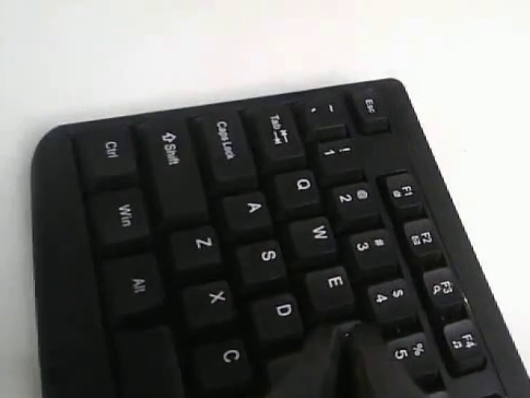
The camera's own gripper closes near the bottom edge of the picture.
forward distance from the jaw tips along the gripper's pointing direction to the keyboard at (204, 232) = 64 mm
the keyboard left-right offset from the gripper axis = left 44 mm
